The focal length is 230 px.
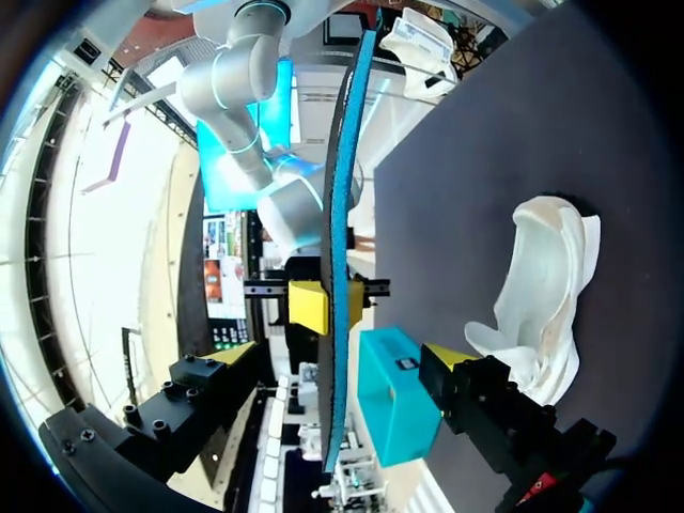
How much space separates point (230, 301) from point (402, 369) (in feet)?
24.342

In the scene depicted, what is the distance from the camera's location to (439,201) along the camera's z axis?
0.489 metres

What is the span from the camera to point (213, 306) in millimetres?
6650

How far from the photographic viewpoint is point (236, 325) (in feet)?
22.891

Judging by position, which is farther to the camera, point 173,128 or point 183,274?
point 183,274

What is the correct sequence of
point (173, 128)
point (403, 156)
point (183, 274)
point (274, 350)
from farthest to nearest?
point (274, 350), point (183, 274), point (173, 128), point (403, 156)

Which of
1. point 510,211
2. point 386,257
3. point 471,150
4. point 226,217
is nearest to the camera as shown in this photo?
point 510,211

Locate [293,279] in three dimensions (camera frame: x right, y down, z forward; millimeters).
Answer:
(-43, 16, 203)

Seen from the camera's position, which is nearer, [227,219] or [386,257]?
[386,257]

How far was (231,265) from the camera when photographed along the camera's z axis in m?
6.638

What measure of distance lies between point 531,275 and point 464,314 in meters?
0.248

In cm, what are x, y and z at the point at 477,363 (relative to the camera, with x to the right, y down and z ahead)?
(5.2, 3.9, 6.9)

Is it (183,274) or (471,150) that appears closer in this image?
(471,150)

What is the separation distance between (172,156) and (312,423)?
8432 millimetres

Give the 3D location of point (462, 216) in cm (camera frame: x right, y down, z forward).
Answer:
(24.8, -9.2, 40.6)

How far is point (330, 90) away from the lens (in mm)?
2784

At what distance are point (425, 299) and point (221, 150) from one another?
146.2 cm

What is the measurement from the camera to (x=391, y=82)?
234.9 centimetres

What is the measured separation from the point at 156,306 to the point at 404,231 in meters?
6.572

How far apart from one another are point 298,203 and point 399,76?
1.948 m

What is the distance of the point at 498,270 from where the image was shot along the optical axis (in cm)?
30.9

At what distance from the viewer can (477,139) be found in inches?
12.69

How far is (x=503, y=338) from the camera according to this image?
0.615 feet
